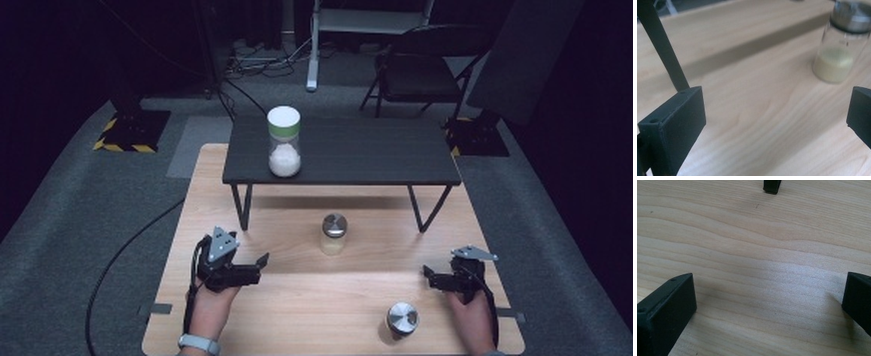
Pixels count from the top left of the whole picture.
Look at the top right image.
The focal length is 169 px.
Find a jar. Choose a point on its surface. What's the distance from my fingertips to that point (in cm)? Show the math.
Where the fingertips would meet: at (777, 104), depth: about 11.4 cm
Jar: at (843, 43), depth: about 23.2 cm
Ahead = object depth - fingertip depth = 23.2 - 11.4 = 11.8 cm
Right of the fingertips: about 10.1 cm
Down from the fingertips: about -7.7 cm
Total distance = sqrt(ahead^2 + right^2 + down^2) = sqrt(11.8^2 + 10.1^2 + (-7.7)^2) = 17.3 cm
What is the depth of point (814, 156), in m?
0.218
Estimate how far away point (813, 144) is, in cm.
22.8
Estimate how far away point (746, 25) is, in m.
0.385
